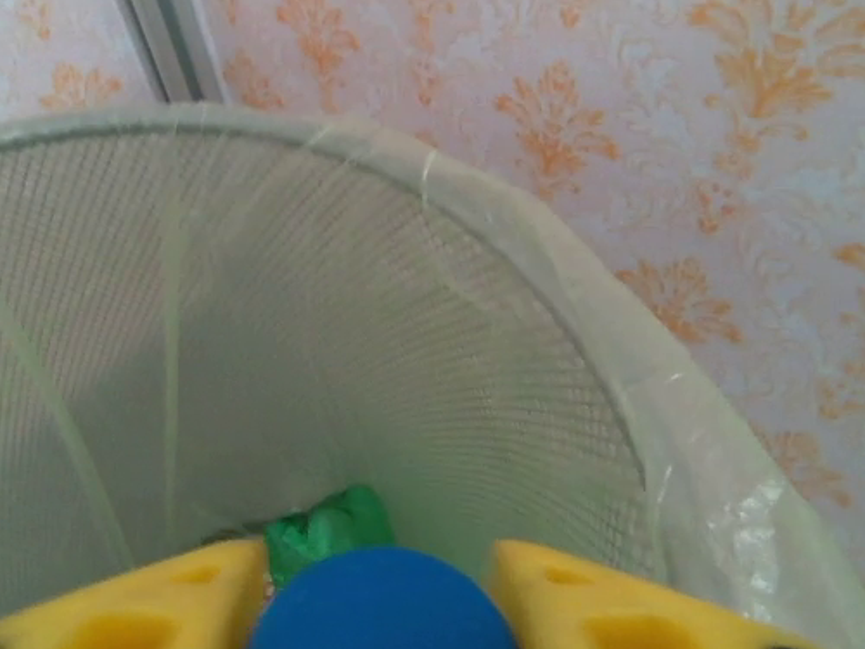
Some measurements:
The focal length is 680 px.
(1) If you covered the half of the photo that doesn't show the thin liner at (651,430), which half would stay visible, right or left?
Solution: Right
(2) Which side of the image centre has room free of the thin liner at (651,430), left or right?
Solution: Left
